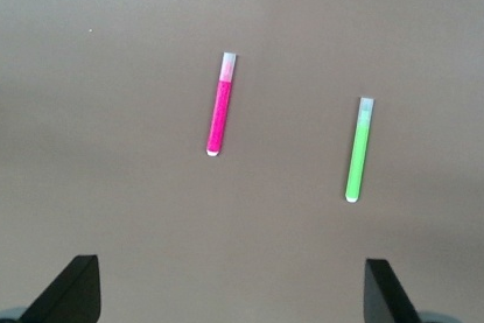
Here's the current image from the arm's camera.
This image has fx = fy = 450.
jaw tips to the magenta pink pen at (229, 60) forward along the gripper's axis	416 mm
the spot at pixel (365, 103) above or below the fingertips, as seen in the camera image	above
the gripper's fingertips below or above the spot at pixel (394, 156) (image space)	below
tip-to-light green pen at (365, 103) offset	136 mm right, 17 mm up and 394 mm forward
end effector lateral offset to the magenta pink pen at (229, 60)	32 mm left
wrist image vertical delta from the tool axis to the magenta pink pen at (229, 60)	69 mm up
